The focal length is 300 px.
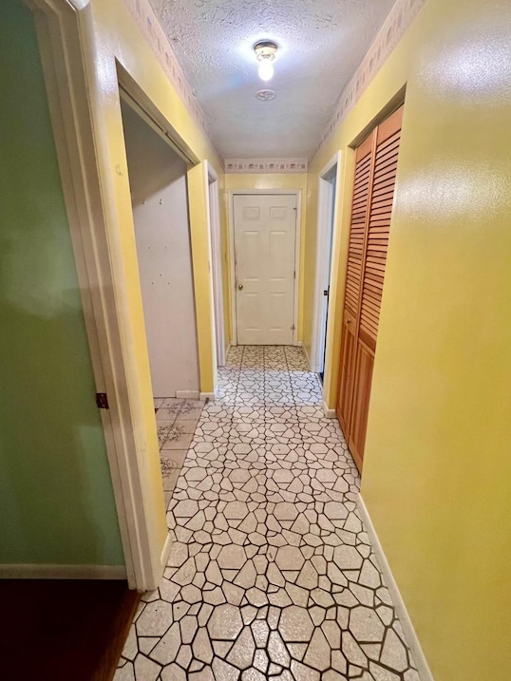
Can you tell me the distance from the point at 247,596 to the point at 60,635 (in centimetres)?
69

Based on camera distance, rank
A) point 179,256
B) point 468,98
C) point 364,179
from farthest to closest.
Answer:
1. point 179,256
2. point 364,179
3. point 468,98

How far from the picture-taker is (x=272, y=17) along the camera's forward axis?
1.23 metres

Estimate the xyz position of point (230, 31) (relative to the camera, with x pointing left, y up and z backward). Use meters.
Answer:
(0.11, 1.38, -1.33)

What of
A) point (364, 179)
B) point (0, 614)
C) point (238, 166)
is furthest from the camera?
point (238, 166)

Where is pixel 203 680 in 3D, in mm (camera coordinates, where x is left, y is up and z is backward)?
(171, -1134, -1012)

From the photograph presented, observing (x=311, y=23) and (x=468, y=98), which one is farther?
(x=311, y=23)

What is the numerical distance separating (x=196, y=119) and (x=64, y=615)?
2.75 meters

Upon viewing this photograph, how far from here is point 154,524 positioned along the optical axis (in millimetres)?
1230

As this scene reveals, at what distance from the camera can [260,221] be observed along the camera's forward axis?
11.6ft

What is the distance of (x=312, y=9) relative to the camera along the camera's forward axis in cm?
119

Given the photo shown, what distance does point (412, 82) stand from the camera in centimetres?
104

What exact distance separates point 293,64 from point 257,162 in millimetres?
1870

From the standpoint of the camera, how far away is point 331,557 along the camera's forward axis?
1398 mm

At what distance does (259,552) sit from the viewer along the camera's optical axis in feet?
4.67

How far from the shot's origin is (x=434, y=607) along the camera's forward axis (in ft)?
3.09

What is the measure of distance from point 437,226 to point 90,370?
1.23 metres

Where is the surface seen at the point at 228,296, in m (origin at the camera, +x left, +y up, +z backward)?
(0.34, 0.56, -3.84)

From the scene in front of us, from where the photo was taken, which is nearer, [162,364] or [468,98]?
[468,98]

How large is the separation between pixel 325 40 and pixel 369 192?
706 millimetres

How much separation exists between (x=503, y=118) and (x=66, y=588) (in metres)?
2.14

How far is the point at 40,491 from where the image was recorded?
120 cm
